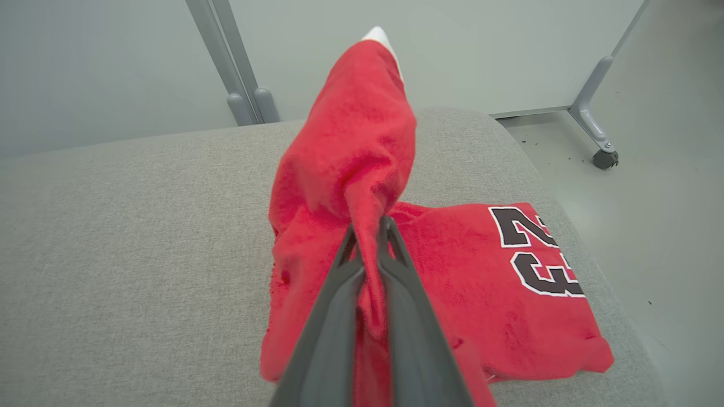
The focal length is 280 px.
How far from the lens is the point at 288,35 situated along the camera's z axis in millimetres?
504

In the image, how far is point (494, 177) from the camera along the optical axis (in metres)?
0.339

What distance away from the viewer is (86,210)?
29.8 cm

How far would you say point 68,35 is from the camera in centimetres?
44.4

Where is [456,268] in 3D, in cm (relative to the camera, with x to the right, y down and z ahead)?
(8.0, 5.5, 23.5)

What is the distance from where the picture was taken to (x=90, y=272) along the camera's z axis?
255mm

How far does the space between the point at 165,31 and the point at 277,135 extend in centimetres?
31.8

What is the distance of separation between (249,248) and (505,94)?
2.307 ft

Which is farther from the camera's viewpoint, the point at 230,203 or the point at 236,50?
the point at 236,50

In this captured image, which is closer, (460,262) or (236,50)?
(460,262)

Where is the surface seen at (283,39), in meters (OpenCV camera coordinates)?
(-0.143, -0.303, 0.509)

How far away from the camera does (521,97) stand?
0.697 meters

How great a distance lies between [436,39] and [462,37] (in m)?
0.056

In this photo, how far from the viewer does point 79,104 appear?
53.9 cm

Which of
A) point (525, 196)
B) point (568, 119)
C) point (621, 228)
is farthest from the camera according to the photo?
point (568, 119)

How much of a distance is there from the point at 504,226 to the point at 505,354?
112 millimetres

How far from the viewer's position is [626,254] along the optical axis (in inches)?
26.69

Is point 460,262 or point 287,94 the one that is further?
point 287,94

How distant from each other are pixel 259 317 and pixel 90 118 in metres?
0.649

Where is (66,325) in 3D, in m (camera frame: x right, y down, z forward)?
(-0.255, 0.106, 0.228)

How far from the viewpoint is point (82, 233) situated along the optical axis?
0.280 m

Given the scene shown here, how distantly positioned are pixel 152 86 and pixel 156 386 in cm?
55.7

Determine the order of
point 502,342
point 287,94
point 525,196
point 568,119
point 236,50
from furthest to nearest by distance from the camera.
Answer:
point 568,119 → point 287,94 → point 236,50 → point 525,196 → point 502,342
